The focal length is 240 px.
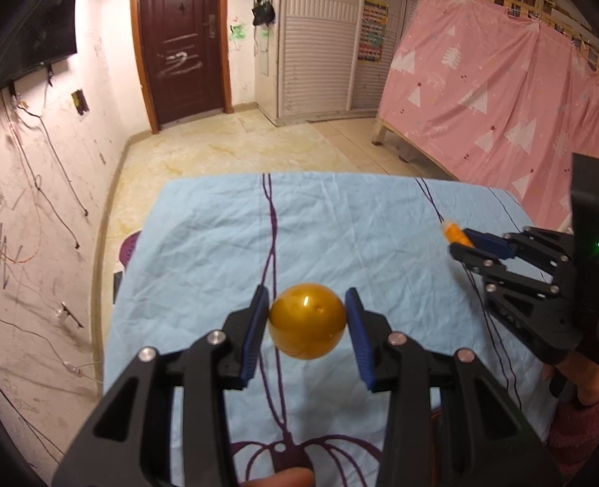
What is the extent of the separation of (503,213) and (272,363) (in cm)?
38.7

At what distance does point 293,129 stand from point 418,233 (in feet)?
6.531

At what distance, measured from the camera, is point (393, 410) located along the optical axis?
0.049 metres

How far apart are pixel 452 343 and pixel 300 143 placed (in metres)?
1.859

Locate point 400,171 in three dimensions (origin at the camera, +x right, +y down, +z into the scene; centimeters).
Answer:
(75.9, -54.1, 161.8)

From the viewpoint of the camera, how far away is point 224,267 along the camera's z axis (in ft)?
0.653

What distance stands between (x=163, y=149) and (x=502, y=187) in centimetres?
256.9

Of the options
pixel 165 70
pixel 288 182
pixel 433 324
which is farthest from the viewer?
pixel 165 70

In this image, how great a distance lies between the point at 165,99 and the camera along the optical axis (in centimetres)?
176.8

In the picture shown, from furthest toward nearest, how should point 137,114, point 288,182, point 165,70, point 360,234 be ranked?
point 137,114
point 165,70
point 288,182
point 360,234

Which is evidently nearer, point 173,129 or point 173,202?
point 173,202

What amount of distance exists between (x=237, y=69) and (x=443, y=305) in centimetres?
256.6

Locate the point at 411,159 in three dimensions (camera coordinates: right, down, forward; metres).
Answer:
(0.903, -0.679, 1.680)

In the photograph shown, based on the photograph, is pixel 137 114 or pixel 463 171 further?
pixel 137 114

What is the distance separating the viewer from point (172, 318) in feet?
0.543

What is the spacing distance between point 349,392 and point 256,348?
0.099 metres

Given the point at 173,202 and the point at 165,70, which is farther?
the point at 165,70

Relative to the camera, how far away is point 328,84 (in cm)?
180.1

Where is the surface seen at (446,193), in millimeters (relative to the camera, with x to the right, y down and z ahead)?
(207, -69, 283)

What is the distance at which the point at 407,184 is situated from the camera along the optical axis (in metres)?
0.285

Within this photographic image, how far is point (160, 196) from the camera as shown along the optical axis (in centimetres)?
25.5

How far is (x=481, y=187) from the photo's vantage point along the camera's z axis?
30.7 cm

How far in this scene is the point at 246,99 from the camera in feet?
7.144
